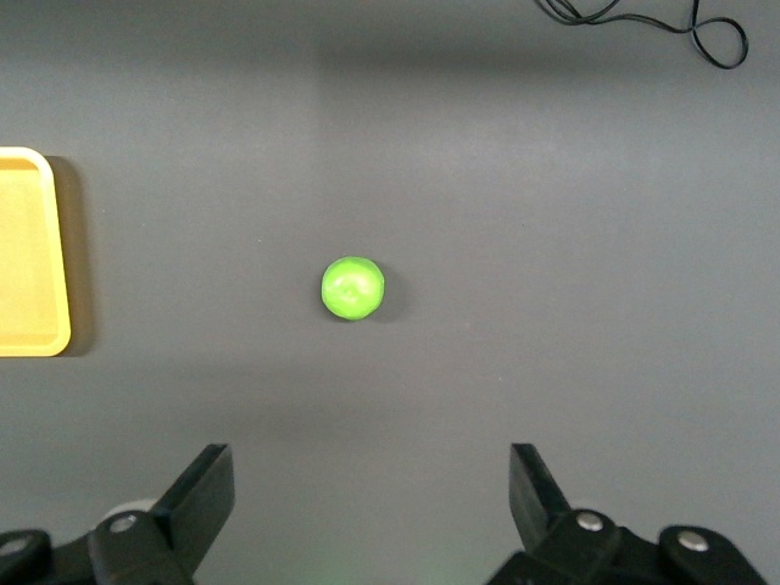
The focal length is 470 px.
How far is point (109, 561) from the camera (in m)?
0.092
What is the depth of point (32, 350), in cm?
62.0
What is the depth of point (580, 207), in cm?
60.1
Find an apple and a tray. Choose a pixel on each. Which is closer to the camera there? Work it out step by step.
Apple: at (354, 289), depth ≈ 55.7 cm
Tray: at (32, 347), depth ≈ 62.1 cm
Depths: 55.7 < 62.1
Closer: apple
